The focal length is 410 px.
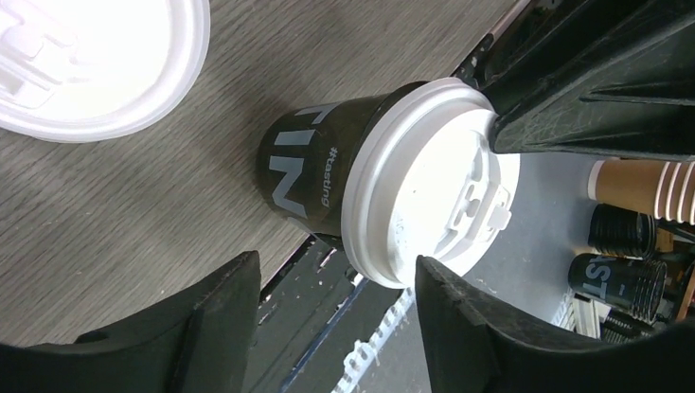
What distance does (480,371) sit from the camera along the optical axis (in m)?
0.078

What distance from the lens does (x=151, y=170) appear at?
0.190m

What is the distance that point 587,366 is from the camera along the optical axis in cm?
4.6

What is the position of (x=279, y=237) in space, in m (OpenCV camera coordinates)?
(-0.041, 0.025, 0.248)

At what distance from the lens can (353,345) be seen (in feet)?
1.010

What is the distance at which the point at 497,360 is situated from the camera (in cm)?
7.0

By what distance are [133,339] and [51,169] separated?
0.131m

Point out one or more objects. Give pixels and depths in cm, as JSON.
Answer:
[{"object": "cup", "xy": [306, 170], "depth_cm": 18.3}]

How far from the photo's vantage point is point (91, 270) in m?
0.178

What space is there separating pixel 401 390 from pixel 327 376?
107 mm

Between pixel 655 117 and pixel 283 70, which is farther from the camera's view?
pixel 283 70

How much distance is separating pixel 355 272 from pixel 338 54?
15.0 centimetres

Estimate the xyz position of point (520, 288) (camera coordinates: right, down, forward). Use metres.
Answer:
(0.220, 0.117, 0.519)

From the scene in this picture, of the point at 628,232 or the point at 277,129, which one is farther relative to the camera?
the point at 628,232

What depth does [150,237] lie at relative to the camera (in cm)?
19.4

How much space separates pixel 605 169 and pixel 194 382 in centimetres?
69.4

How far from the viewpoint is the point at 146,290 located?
7.72 inches

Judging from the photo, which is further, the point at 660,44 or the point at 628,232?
the point at 628,232
